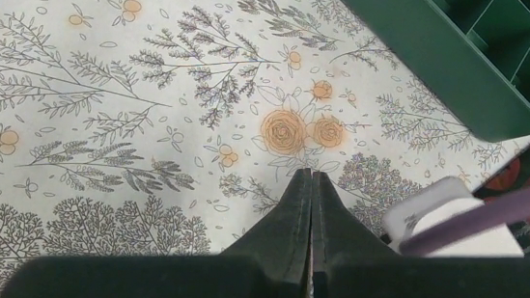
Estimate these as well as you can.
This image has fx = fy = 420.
Relative to where the hand is now, is the fabric at 143,66 left or right? Left, as far as I can tell.
Is the green tray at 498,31 sitting left or right of the fingertips? Confirmed: right.
how far ahead of the gripper tips is the fabric at 143,66 along its axis Roughly 15.9 cm ahead of the tips.
how far do I still have to push forward to be even with the green tray That'd be 28.5 cm.
